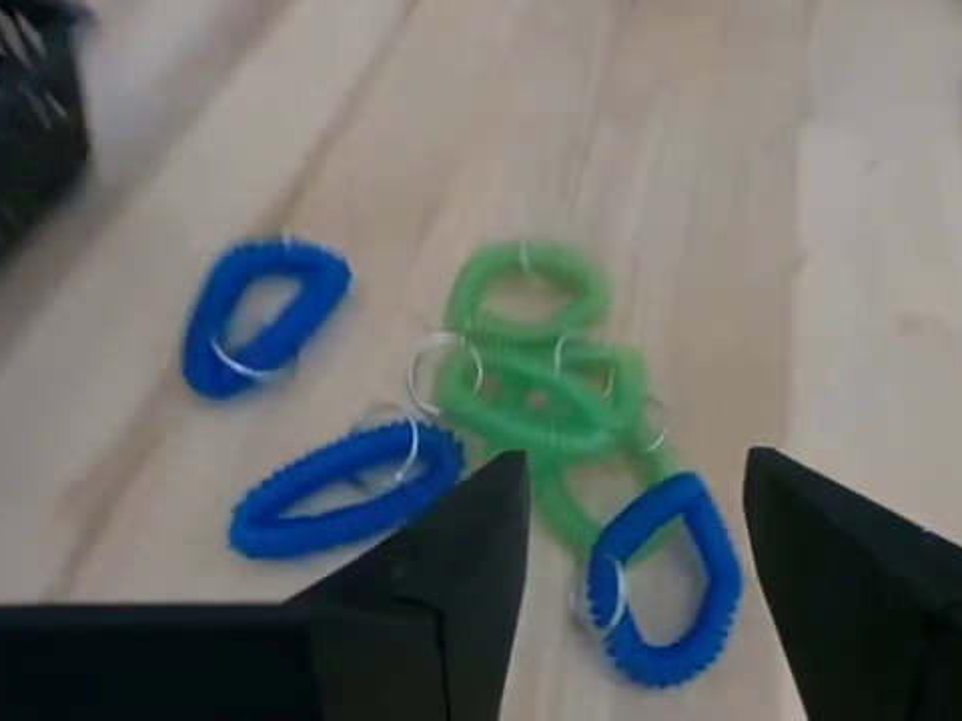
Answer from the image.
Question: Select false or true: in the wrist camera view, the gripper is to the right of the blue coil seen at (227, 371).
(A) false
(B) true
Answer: (B)

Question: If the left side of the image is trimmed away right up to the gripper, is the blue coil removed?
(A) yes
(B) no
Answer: (A)

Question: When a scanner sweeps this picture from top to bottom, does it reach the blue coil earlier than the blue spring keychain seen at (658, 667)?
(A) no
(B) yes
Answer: (B)

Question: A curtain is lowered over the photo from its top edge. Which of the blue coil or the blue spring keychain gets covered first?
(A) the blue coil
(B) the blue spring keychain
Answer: (A)

